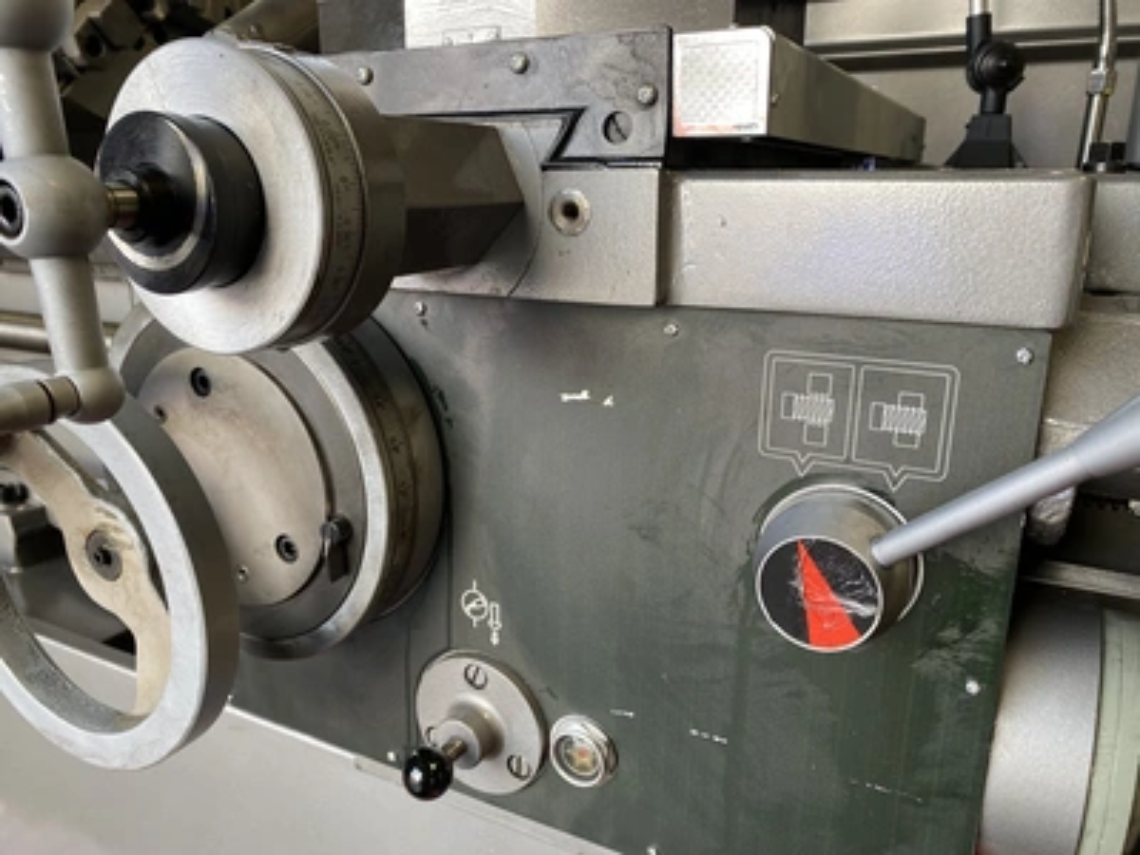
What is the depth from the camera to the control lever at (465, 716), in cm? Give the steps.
Edge pixels: (476, 654), (477, 792)
True span across the line of sight ≈ 7.0 cm
Span in pixels = √((477 - 476)² + (792 - 654)²) = 138 px
Focal length ≈ 860 px
Distance from the camera = focal length · true span / span in pixels = 860 · 7.0 / 138 = 43.6 cm
